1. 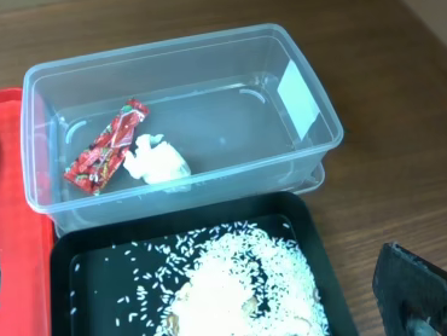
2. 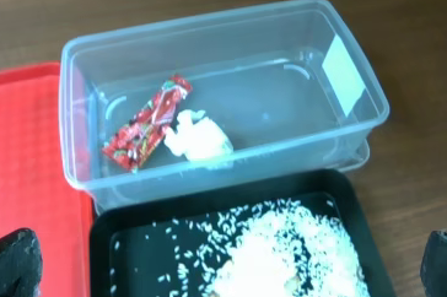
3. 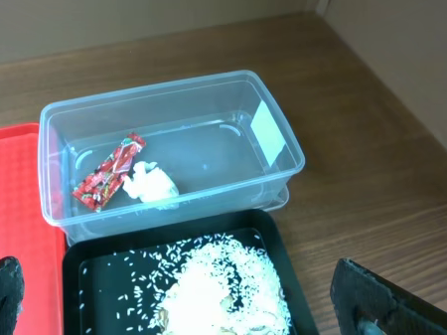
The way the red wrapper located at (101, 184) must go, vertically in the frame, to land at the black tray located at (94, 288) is down.
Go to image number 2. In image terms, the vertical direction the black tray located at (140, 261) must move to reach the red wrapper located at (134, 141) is up.
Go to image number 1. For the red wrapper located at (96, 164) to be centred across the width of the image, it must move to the right.
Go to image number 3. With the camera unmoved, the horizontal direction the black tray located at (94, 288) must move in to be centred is right.
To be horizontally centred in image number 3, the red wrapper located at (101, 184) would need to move right.
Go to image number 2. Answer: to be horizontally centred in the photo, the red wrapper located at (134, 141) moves right.
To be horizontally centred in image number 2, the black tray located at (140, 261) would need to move right.
